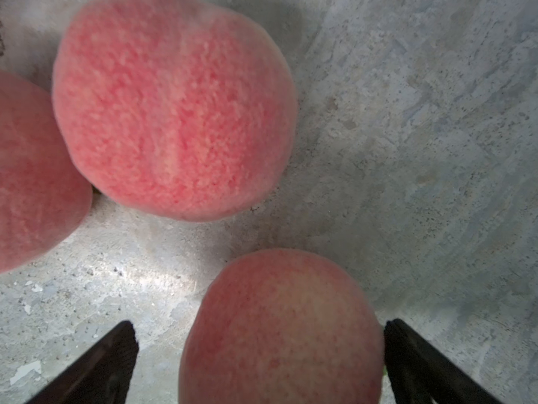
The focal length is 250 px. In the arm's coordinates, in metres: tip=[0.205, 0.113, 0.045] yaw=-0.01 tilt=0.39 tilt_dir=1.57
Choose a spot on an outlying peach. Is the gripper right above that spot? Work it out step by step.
Outlying peach: pixel (278, 341)
Spot straight below the gripper: (255, 334)
Error right in the picture ≈ 0.007 m
Error up in the picture ≈ 0.012 m (measured parallel to the ground, though from here the point appears below the landing spot)
Picture right, in the arm's axes = (cos(yaw), sin(yaw)) = (cos(-0.01), sin(-0.01)) = (1.000, -0.010)
Picture up, in the arm's axes = (-sin(yaw), cos(yaw)) = (0.010, 1.000)
Move = error right × picture right + error up × picture up = 0.007 × (1.000, -0.010) + 0.012 × (0.010, 1.000) = (0.007, 0.012) m
Goal = tip + move = (0.205, 0.113) + (0.007, 0.012) = (0.212, 0.125) m
Distance to move = √(0.007² + 0.012²) = 0.014 m
Lined up (within 0.02 m)? 0.014 < 0.02, so yes
